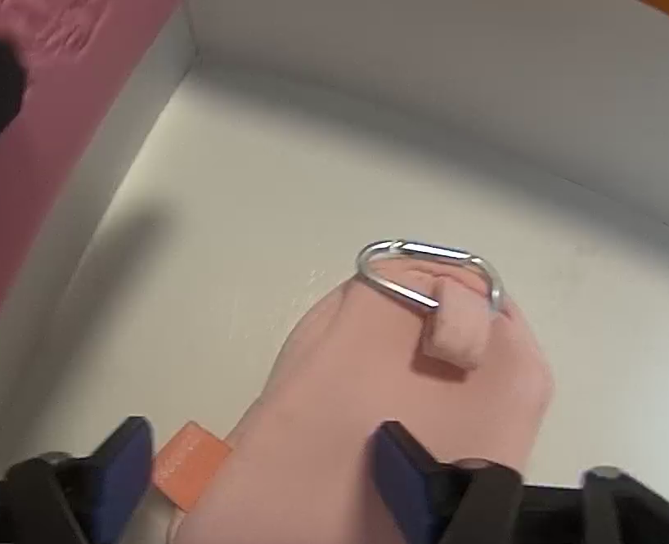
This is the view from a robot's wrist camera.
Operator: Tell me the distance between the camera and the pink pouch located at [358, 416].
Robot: around 165 mm
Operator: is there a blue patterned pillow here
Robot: no
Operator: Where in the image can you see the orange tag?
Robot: [190, 465]
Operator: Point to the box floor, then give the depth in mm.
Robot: [244, 228], 232 mm
